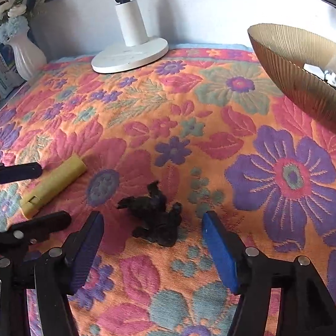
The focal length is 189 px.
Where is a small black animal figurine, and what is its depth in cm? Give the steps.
Pixel: (153, 218)
Edge pixels: (132, 231), (180, 203)
Span in pixels = sqrt((180 - 132)**2 + (231 - 203)**2) = 56 px
True span ~ 3.9 cm
Depth = focal length * true span / span in pixels = 189 * 3.9 / 56 = 13.2 cm
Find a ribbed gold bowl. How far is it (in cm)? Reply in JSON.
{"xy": [302, 92], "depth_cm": 11.5}
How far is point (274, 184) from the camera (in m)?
0.125
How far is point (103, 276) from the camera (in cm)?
11.1
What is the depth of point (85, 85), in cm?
29.3
